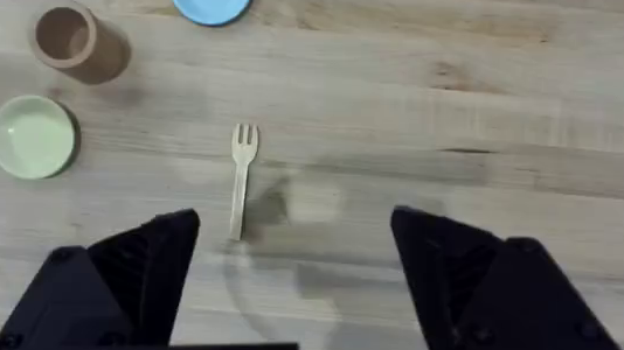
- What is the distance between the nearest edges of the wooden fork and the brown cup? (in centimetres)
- ~12 cm
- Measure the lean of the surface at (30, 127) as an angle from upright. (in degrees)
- ~88°
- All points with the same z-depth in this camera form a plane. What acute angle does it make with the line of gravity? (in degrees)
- ~87°
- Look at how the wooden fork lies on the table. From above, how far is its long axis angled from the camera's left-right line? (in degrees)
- ~89°
